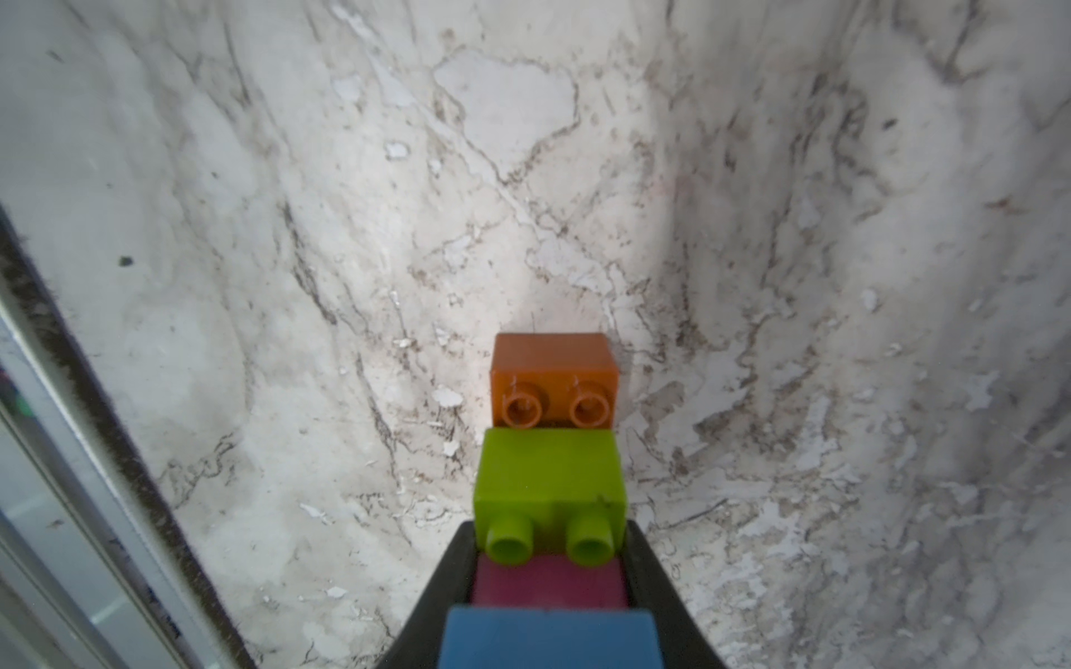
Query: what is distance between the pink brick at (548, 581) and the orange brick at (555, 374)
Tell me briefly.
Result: roughly 38 millimeters
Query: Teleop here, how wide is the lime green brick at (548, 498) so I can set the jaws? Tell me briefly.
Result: roughly 29 millimeters
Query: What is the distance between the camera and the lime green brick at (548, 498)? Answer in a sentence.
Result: Its depth is about 72 millimeters.
